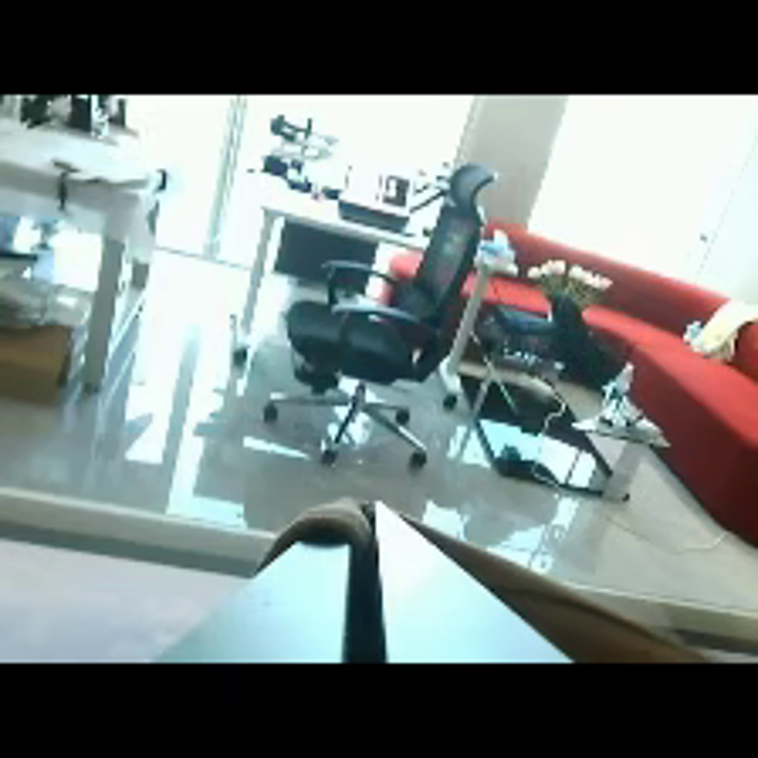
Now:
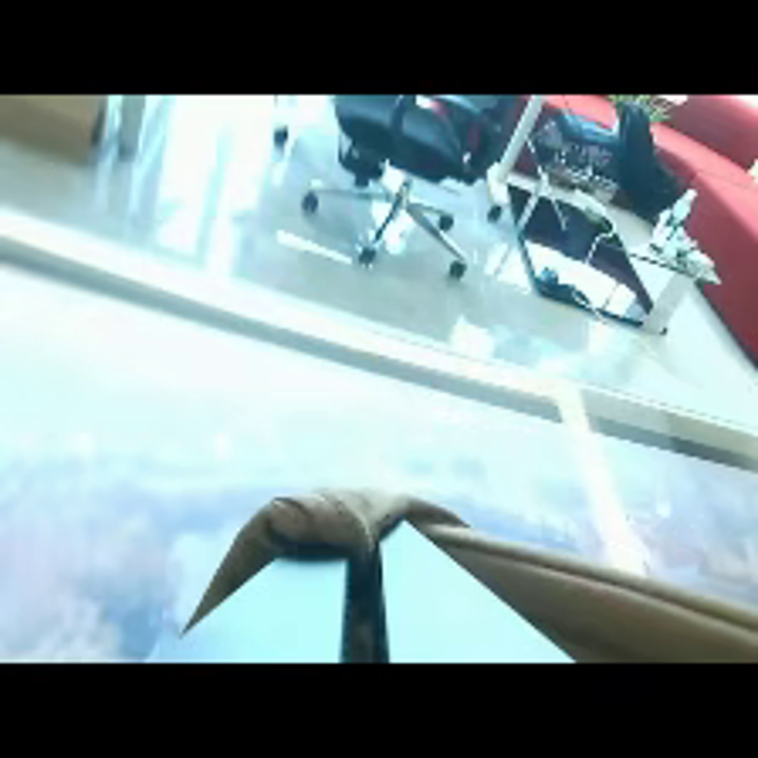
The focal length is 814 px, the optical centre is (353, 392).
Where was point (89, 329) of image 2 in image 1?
[55, 579]
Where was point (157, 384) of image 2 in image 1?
[122, 627]
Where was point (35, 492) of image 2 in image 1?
out of view
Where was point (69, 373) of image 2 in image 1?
[35, 627]
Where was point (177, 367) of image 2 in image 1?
[142, 607]
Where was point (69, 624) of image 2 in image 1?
out of view
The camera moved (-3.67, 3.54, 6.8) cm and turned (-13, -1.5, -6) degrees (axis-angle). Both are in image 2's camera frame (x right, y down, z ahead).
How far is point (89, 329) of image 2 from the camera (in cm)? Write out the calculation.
Same point in image 1: (55, 579)
Lens distortion: small
Without the rotation = (55, 579) rotated by (13, 1.5, 6) degrees = (77, 361)
Parallax in y = 361 - 329 = 32 px
Pixels from centre = 361 - 392 = -31 px
Depth = (focal length * move down - pixels from centre * move ahead) / parallax = (814 * 3.54 - (-31) * 6.8) / 32 = (2881.56 - (-210.8)) / 32 = 3092.36 / 32 = 96.6 cm
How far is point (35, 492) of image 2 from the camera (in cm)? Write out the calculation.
Same point in image 1: out of view, so can't triangulate
Estimated depth: about 75.3 cm
